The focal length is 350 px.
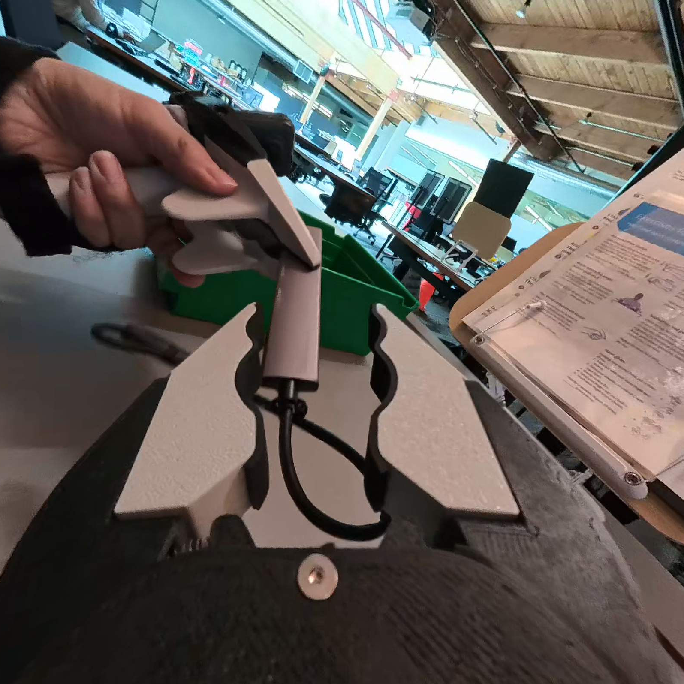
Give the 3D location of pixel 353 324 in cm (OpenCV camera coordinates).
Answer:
(1.1, -2.2, 42.1)

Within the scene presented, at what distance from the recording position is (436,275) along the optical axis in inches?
86.44

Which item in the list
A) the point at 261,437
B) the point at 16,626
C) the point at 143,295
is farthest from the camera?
the point at 143,295

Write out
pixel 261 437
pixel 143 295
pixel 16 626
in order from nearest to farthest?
pixel 16 626 → pixel 261 437 → pixel 143 295

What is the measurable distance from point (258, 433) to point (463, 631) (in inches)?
1.89

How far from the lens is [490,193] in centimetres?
195.1

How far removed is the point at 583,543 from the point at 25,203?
9.29 inches

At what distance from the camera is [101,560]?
0.172 ft

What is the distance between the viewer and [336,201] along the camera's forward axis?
3668 millimetres

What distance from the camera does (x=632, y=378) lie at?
0.382 m

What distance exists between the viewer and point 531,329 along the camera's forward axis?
0.439 meters

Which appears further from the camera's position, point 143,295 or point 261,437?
point 143,295

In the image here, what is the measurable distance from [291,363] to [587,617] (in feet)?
0.317

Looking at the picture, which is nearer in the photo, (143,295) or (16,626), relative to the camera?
(16,626)

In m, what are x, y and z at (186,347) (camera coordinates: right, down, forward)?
(-0.139, 0.004, 0.295)

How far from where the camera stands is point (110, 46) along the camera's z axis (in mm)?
2060

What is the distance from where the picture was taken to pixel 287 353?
130 millimetres

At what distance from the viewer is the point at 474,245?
204.6 centimetres

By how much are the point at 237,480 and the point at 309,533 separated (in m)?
0.185

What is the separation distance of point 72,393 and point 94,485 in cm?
18.6

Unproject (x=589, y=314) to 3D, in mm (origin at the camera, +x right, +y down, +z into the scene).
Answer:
(284, -32, 425)

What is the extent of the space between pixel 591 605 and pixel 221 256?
18.9cm
